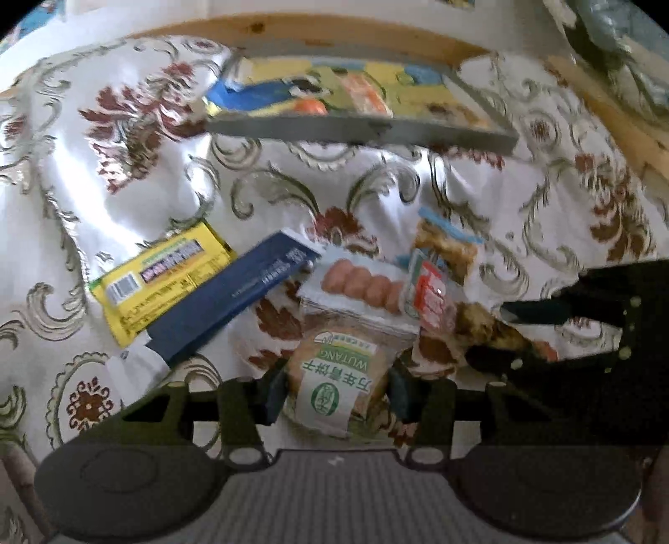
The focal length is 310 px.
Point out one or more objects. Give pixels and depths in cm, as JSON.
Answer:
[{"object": "green-label biscuit pack", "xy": [339, 373], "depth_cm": 12.4}]

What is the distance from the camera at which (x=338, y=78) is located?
38.1cm

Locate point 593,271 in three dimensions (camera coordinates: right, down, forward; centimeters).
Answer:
(17.0, -1.3, 15.3)

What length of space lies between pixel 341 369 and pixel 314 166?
16.1 cm

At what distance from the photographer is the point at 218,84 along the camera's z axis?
0.912ft

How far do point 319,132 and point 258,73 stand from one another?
0.222 m

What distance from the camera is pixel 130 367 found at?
157 millimetres

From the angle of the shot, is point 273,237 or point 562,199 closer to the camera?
point 273,237

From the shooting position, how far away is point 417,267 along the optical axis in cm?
20.0

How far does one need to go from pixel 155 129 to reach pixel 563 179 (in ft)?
1.601

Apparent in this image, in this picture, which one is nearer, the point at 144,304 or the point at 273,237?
the point at 144,304

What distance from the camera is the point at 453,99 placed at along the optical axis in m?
0.392

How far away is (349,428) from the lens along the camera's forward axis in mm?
118

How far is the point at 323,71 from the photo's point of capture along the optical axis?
38.7cm

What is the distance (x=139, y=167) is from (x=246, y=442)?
267 millimetres

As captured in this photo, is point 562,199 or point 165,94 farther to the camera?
point 562,199

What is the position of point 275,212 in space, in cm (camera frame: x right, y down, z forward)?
(-5.0, -6.3, 24.2)

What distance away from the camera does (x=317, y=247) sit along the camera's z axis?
0.772 ft
